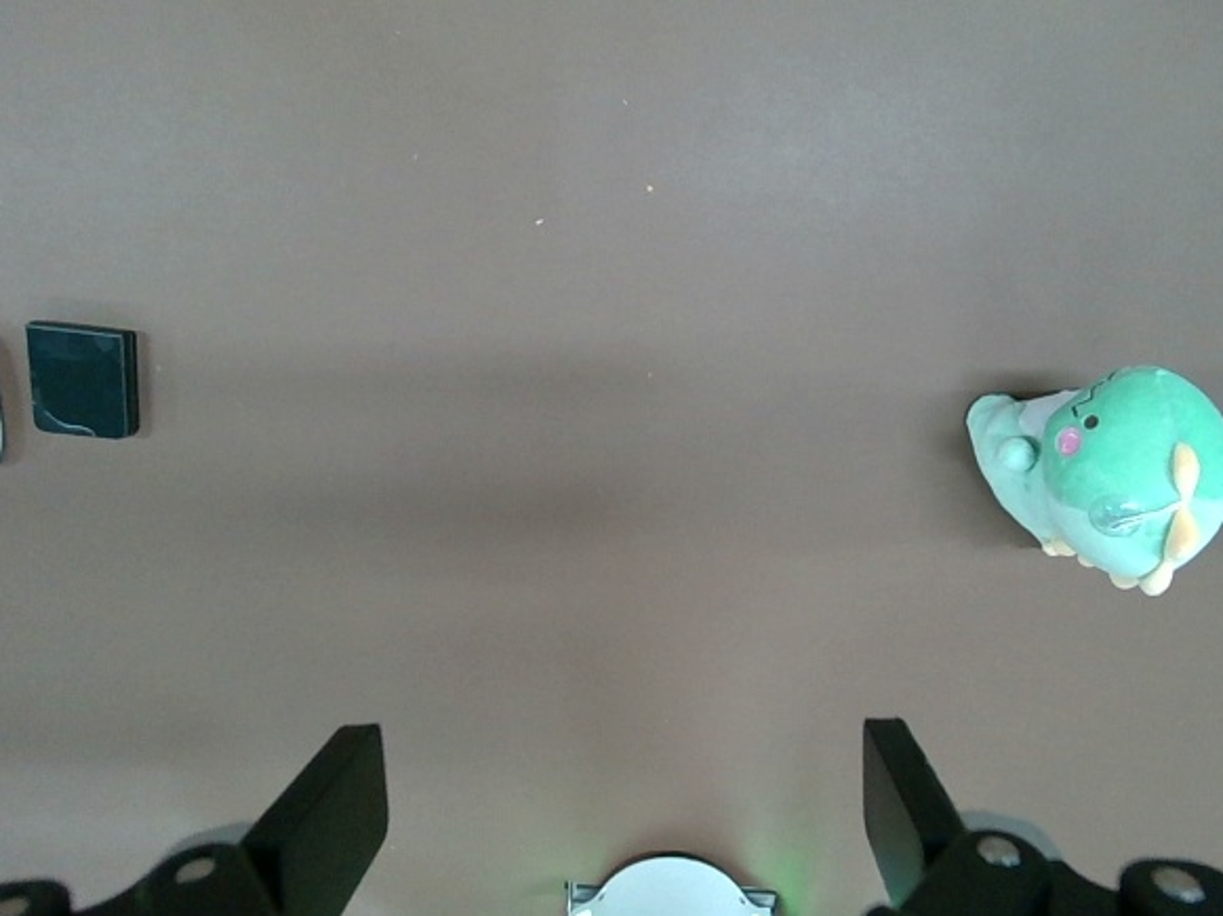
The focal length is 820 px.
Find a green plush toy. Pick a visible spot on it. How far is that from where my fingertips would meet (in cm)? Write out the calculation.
Where the fingertips would meet: at (624, 736), depth ~ 16.4 cm
Green plush toy: at (1116, 468), depth ~ 45.4 cm
Ahead = object depth - fingertip depth = 45.4 - 16.4 = 29.0 cm
Right of the fingertips ~ 25.6 cm
Down from the fingertips ~ -4.3 cm
Distance = sqrt(ahead**2 + right**2 + down**2) = sqrt(29.0**2 + 25.6**2 + (-4.3)**2) = 38.9 cm
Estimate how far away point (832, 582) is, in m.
0.652
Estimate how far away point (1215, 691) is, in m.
0.670
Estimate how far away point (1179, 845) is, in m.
0.705
